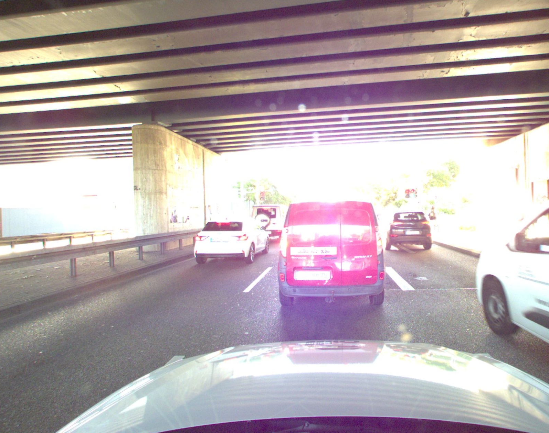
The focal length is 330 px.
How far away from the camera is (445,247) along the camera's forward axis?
1298 centimetres

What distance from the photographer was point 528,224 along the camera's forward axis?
128 inches

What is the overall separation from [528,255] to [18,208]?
124ft

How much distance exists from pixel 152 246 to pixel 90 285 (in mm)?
5869

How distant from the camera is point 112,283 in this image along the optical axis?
811 centimetres

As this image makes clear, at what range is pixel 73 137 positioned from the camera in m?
17.8

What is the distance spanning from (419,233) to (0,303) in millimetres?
11426

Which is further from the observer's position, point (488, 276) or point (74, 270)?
point (74, 270)

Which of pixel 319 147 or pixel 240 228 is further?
pixel 319 147

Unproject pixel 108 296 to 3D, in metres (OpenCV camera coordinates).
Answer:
(-3.04, 1.49, 6.92)

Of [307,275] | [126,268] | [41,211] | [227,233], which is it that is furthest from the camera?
[41,211]

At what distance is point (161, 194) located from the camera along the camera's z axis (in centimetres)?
1350

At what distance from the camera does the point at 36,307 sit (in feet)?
20.5

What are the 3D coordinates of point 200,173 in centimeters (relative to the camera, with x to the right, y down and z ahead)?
(-342, -208, 1711)

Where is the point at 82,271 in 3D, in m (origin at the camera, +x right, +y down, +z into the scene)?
(-4.57, 1.33, 9.06)

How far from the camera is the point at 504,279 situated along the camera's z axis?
3.58 metres

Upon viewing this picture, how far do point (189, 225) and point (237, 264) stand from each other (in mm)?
5911

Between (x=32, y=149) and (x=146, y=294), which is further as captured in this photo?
(x=32, y=149)

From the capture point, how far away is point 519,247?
312cm

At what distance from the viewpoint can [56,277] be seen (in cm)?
838

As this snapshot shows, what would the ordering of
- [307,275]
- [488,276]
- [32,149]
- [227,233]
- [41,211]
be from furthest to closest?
1. [41,211]
2. [32,149]
3. [227,233]
4. [307,275]
5. [488,276]

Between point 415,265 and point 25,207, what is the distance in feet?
114

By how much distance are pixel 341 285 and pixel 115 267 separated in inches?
270
